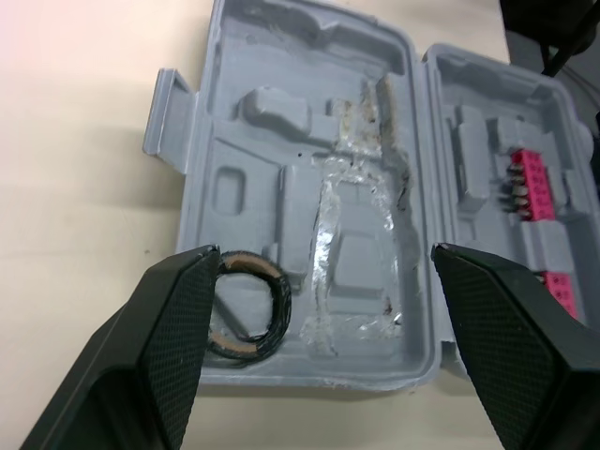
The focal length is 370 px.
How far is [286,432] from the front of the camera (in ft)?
0.505

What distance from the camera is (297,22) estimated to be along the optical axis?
210mm

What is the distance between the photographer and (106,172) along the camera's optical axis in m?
0.165

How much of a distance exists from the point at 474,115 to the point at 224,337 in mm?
195

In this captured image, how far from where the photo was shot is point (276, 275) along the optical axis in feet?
0.527

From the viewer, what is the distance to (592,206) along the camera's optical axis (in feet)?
0.752

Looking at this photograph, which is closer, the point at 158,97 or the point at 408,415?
the point at 158,97

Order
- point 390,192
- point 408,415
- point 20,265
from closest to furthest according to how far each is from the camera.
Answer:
point 20,265 < point 408,415 < point 390,192

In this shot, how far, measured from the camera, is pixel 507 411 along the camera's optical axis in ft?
0.228

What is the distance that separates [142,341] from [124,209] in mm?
117

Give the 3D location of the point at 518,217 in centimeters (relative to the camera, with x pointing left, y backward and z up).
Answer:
(-13.3, -21.9, 0.4)

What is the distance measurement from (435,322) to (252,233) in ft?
0.318

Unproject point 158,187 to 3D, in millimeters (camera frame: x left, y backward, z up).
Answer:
(64, -171, 17)

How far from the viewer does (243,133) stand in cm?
18.1

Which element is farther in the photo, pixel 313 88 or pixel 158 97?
pixel 313 88

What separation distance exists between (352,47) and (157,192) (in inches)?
5.66

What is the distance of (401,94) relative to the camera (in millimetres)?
216

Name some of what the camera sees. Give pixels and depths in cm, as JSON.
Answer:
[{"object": "case", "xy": [375, 187], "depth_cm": 19.8}, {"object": "tape roll", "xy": [246, 305], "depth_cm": 15.7}]
